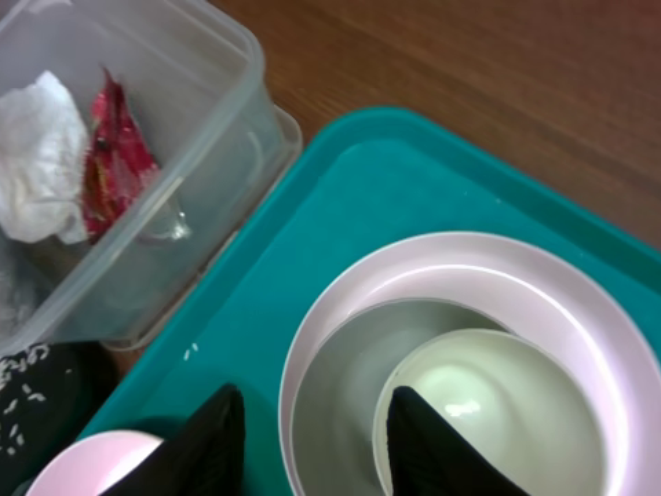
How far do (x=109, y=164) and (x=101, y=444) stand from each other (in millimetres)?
170

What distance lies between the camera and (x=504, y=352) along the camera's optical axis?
226 mm

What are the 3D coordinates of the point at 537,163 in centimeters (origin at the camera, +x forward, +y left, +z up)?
(26.9, -12.3, 5.0)

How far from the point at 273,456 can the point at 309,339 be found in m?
0.070

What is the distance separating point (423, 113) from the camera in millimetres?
289

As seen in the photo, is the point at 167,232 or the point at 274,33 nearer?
the point at 167,232

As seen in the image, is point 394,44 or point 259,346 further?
point 394,44

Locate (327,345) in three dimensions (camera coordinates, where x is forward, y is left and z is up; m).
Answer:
(0.246, 0.002, -0.053)

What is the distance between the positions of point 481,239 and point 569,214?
0.172 feet

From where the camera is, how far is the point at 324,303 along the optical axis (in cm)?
24.6

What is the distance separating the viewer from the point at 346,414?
239mm

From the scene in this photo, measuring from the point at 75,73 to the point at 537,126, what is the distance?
0.343 meters

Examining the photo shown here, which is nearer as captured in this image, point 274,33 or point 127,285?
point 127,285

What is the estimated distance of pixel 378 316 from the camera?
0.249 meters

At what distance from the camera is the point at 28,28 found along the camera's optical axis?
1.203ft

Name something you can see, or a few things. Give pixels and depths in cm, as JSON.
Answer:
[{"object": "grey-green bowl", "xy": [339, 372], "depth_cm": 24.5}, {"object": "small white cup", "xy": [497, 401], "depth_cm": 22.9}]

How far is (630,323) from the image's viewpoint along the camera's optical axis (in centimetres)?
21.5

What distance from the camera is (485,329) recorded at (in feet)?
0.754
